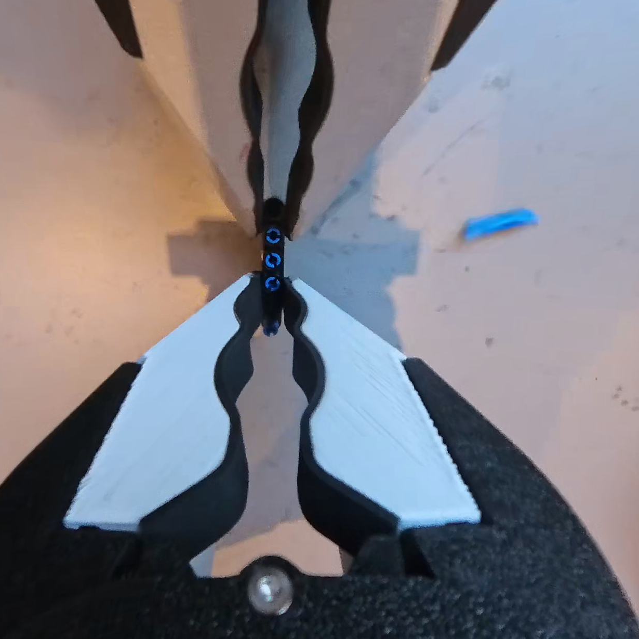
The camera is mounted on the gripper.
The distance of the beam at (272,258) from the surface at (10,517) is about 10.0 centimeters.
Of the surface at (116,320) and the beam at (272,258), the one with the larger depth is the surface at (116,320).
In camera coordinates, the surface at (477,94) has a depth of 14.9 centimeters.
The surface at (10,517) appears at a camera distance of 5.8 centimeters.
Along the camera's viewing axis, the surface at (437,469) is 7.4 centimeters out.
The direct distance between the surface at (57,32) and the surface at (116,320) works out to 10.2 centimeters.
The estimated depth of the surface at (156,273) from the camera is 15.9 centimeters.
